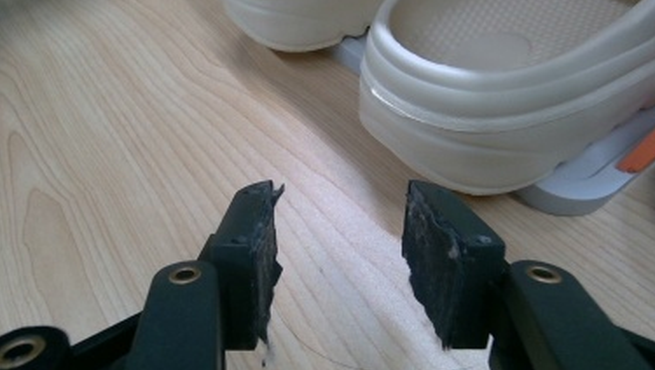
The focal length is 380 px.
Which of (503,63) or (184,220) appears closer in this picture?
(503,63)

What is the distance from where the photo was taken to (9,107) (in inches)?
9.69

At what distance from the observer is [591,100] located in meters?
0.125

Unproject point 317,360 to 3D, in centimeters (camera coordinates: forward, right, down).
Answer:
(13.9, -0.4, 6.5)

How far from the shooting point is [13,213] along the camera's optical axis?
19.4cm

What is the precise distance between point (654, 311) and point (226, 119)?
0.675ft

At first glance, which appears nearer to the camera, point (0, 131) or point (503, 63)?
point (503, 63)

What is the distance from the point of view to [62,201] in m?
0.194

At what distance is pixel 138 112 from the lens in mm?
227

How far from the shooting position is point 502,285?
73 millimetres

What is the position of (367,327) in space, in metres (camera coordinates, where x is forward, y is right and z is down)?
(0.143, 0.015, 0.054)

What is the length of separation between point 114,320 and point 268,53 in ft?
0.577

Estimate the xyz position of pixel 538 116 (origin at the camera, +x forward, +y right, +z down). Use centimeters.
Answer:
(12.2, 6.6, -2.2)

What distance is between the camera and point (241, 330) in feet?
0.245

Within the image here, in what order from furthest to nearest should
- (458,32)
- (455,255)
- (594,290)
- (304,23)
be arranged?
(304,23) > (458,32) > (594,290) > (455,255)

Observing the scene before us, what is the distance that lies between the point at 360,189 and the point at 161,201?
0.099m

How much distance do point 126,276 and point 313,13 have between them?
158mm

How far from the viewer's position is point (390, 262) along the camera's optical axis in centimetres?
15.7

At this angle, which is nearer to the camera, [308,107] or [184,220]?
[184,220]

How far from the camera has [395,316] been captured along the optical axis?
0.474 ft

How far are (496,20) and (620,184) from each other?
82 mm

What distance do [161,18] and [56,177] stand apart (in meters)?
0.149

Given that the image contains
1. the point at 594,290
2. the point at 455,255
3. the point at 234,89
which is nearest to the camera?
the point at 455,255
